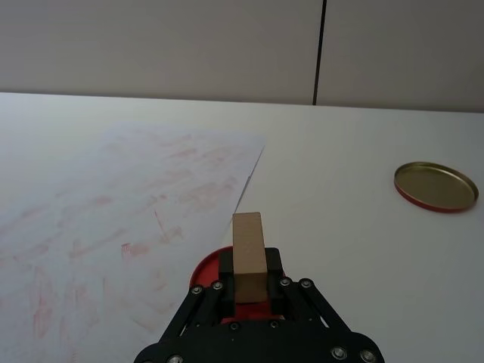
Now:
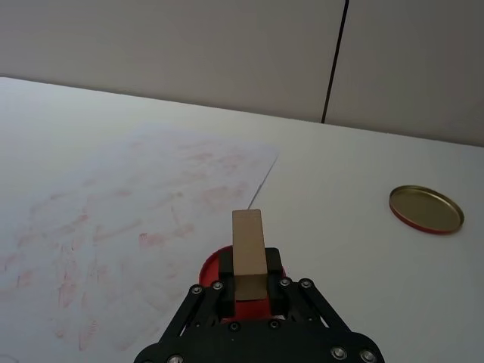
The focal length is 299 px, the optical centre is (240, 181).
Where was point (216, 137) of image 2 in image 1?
[201, 131]
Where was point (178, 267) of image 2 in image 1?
[166, 278]
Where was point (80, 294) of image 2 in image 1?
[56, 320]
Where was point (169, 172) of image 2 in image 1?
[151, 174]
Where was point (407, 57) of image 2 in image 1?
[397, 23]
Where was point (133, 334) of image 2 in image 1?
[117, 362]
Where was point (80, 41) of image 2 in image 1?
[48, 44]
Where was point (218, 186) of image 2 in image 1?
[206, 183]
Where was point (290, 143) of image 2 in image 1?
[280, 129]
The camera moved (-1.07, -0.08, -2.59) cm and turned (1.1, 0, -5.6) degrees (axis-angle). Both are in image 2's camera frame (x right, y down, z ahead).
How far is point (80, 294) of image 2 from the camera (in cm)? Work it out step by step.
Same point in image 1: (56, 320)
Lens distortion: small
Without the rotation = (56, 320) rotated by (-1.1, 0, 5.6) degrees = (41, 308)
Parallax in x = 41 − 80 = -39 px
Pixels from centre = 41 − 240 = -199 px
Depth = (focal length × move right − pixels from centre × move ahead) / parallax = (299 × (-1.07) − (-199) × (-2.59)) / (-39) = (-319.93 − 515.41) / (-39) = -835.34 / (-39) = 21.4 cm
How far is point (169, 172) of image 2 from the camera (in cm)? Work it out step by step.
Same point in image 1: (151, 174)
Lens distortion: small
Without the rotation = (151, 174) rotated by (-1.1, 0, 5.6) degrees = (152, 171)
Parallax in x = 152 − 169 = -17 px
Pixels from centre = 152 − 240 = -88 px
Depth = (focal length × move right − pixels from centre × move ahead) / parallax = (299 × (-1.07) − (-88) × (-2.59)) / (-17) = (-319.93 − 227.92) / (-17) = -547.85 / (-17) = 32.2 cm
